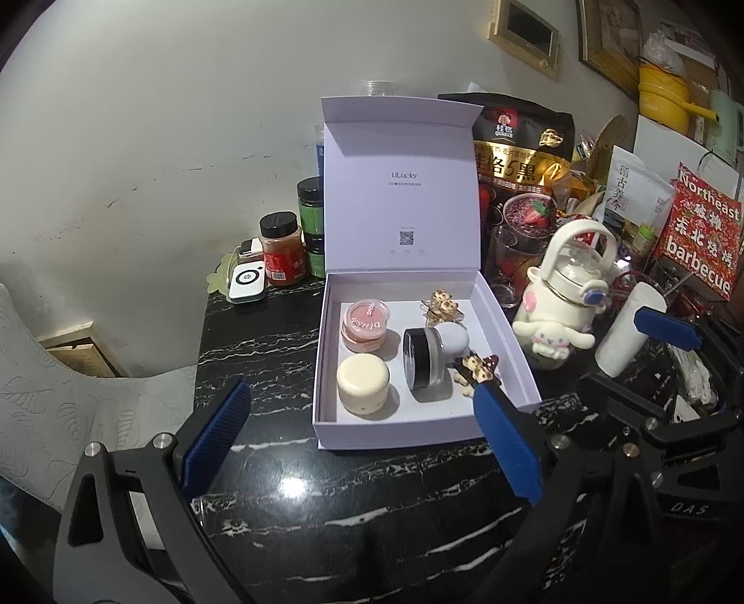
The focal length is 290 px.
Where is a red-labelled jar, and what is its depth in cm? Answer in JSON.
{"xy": [282, 248], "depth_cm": 41.8}
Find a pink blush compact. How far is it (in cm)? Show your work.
Position in the image: (365, 319)
Edges: (343, 319), (387, 319)
Span in pixels = 387 - 343 = 44 px
Real span ≈ 5.1 cm
Distance from the camera = focal length * real span / span in pixels = 290 * 5.1 / 44 = 33.6 cm
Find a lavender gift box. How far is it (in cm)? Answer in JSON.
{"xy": [401, 179], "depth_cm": 37.2}
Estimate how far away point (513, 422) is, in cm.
7.7
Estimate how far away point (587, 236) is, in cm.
35.0
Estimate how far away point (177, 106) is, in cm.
33.7
